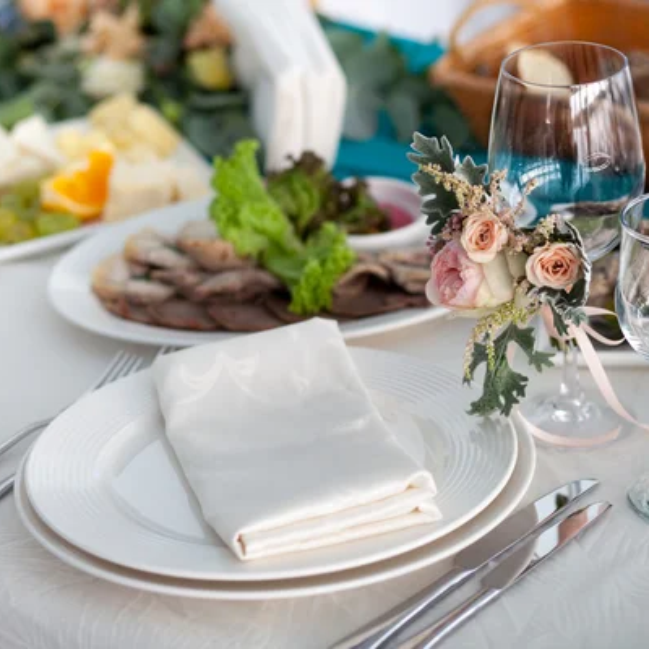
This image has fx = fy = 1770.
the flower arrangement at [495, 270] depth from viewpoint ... 38.4in
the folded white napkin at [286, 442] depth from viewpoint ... 39.5in
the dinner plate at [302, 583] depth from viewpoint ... 36.0in
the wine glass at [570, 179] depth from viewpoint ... 40.2in
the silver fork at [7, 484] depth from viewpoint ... 40.7in
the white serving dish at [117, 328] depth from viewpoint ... 47.9in
